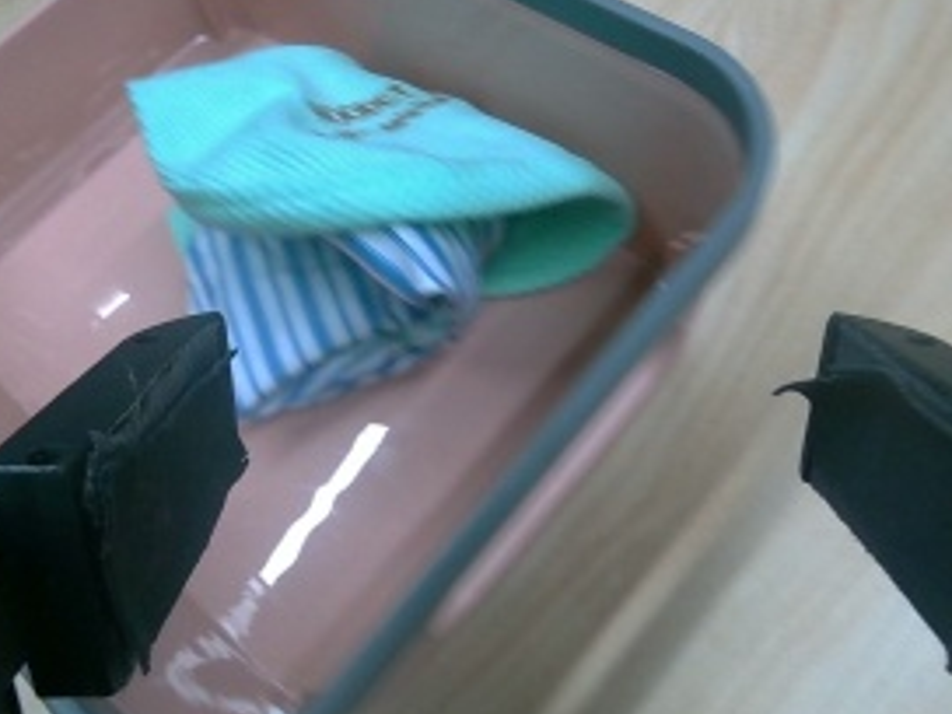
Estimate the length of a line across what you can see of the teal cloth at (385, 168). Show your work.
Actual size: about 13.9 cm
Edges: (145, 130), (632, 208)
Apparent size = sqrt((632 - 145)^2 + (208 - 130)^2) = 493 px
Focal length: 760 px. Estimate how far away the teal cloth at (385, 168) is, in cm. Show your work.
Distance from the camera = focal length * actual size / apparent size = 760 * 13.9 / 493 = 21.4 cm
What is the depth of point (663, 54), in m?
0.189
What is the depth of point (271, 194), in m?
0.190
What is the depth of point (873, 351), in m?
0.087
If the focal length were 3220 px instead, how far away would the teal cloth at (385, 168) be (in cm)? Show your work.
Distance from the camera = focal length * actual size / apparent size = 3220 * 13.9 / 493 = 90.8 cm
